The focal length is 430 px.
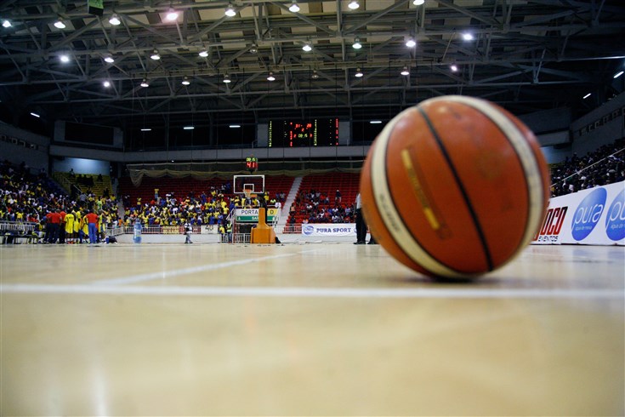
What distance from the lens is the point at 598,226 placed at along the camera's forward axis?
7.81 m

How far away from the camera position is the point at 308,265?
9.42ft

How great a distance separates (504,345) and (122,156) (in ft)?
93.9

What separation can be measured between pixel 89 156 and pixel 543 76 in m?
24.7

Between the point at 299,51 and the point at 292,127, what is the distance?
5.93 metres

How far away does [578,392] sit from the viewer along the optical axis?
0.53 meters

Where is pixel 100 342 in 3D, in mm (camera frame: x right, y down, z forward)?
(-364, 230, 743)

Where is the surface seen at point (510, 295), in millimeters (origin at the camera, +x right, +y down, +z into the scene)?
(608, 267, 1327)

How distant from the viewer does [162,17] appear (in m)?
14.3

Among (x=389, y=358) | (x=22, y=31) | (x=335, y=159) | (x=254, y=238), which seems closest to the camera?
(x=389, y=358)

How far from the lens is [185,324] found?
0.89m

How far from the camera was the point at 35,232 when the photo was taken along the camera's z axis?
16.2 m

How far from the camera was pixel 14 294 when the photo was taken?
132 cm

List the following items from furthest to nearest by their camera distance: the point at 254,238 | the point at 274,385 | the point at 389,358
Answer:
the point at 254,238
the point at 389,358
the point at 274,385

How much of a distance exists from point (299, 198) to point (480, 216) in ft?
72.3

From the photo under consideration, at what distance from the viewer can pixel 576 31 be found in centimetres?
1381

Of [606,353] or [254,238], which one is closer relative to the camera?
[606,353]

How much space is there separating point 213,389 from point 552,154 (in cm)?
2563

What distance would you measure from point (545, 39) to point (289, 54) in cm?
928

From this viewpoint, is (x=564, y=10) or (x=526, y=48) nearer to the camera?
(x=564, y=10)

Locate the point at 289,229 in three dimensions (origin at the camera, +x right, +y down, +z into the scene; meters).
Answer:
(-1.00, 0.90, 18.78)

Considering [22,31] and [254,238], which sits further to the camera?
[22,31]

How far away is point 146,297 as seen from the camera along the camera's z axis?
4.20 feet
